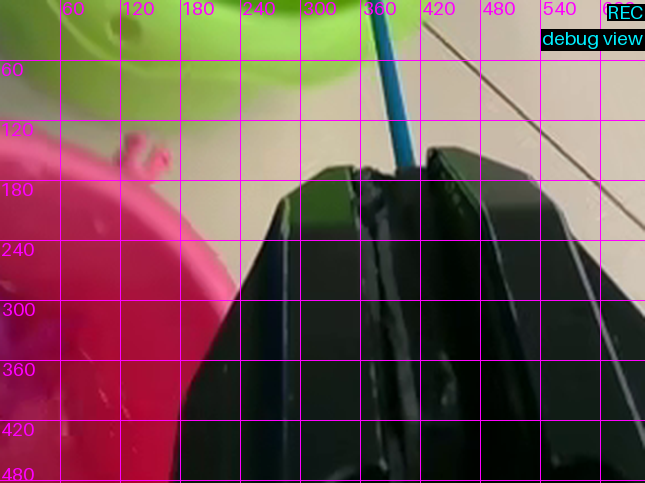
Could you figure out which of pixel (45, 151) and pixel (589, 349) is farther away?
pixel (45, 151)
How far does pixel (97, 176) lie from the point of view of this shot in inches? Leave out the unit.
6.8
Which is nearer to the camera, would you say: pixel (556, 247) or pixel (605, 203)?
pixel (556, 247)
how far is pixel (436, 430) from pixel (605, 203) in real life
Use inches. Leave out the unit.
11.1
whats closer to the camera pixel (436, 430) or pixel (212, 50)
pixel (436, 430)
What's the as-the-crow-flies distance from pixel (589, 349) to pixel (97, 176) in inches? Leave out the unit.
5.1
